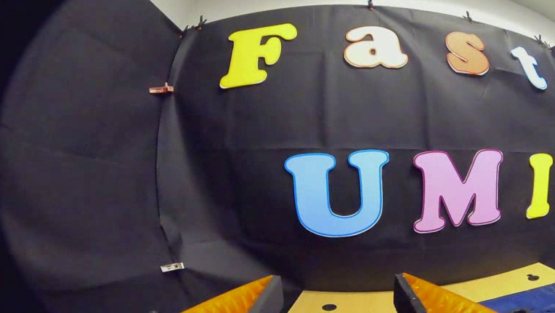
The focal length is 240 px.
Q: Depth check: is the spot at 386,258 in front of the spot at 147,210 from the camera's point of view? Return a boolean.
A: true
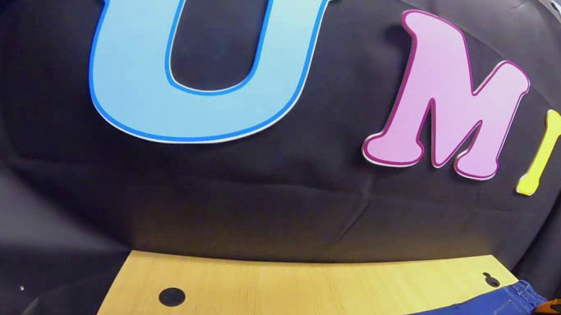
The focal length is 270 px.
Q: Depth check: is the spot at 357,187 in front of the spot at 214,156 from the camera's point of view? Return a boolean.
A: false
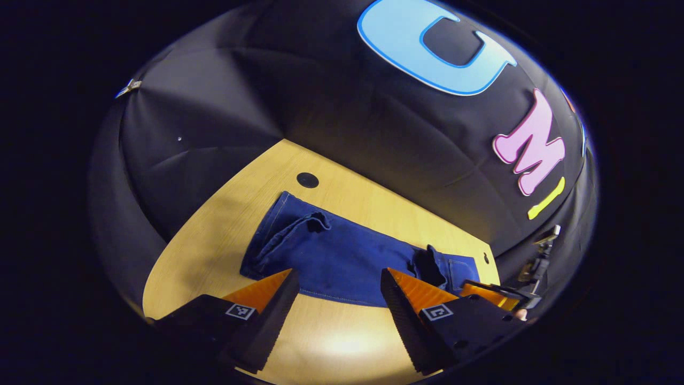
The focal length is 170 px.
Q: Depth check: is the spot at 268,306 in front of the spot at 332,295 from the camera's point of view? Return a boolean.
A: true
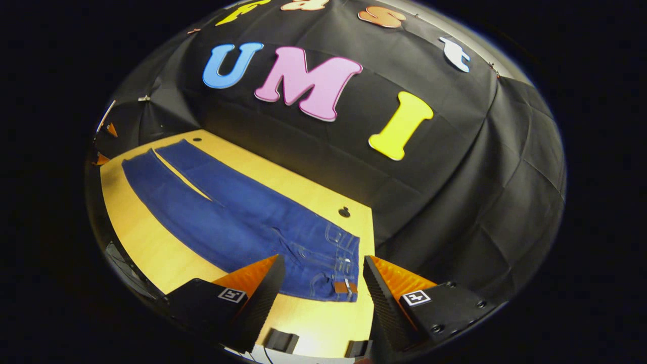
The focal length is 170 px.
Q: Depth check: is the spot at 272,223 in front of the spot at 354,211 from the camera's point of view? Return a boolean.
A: true
